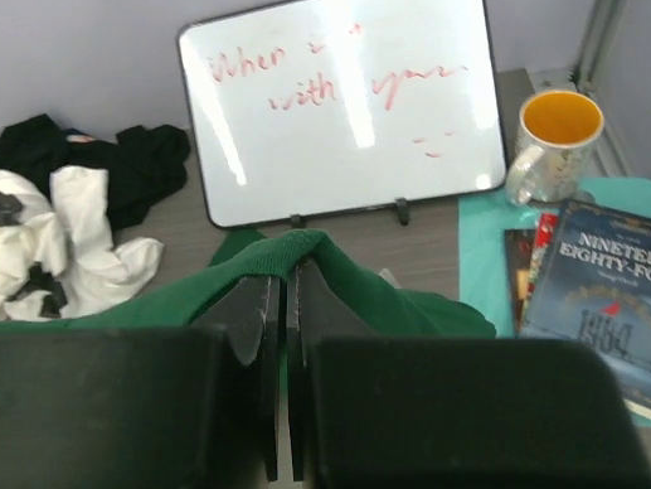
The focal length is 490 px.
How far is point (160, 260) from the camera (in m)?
0.74
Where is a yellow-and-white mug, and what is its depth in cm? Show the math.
Position in the image: (560, 127)
Edge pixels: (545, 200), (568, 90)
Apparent size = √((568 - 545)² + (200 - 90)²) = 112 px
Actual size ≈ 13.7 cm
Depth = focal length × actual size / apparent size = 490 × 13.7 / 112 = 59.9 cm
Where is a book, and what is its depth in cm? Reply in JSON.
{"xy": [616, 285], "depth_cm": 51.8}
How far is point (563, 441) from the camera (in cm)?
3.1
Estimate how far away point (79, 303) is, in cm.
70.2
